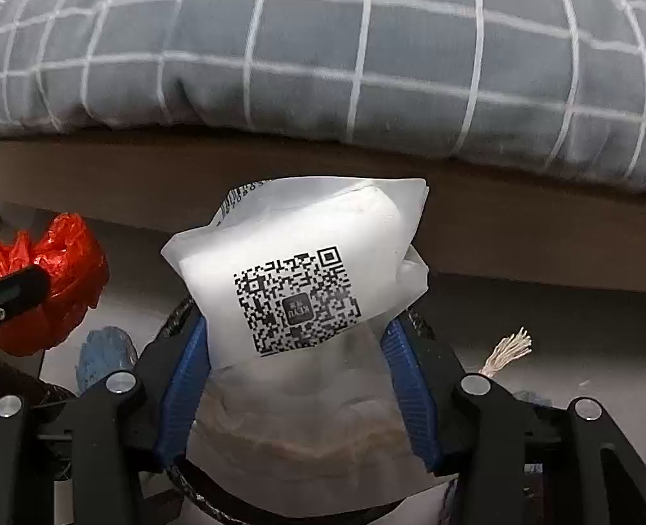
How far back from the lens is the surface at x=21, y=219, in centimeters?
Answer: Its depth is about 76.8 cm.
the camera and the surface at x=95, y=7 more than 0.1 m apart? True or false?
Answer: true
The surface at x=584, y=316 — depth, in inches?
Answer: Estimated at 22.5 in.
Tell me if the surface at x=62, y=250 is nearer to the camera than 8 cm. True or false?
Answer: false
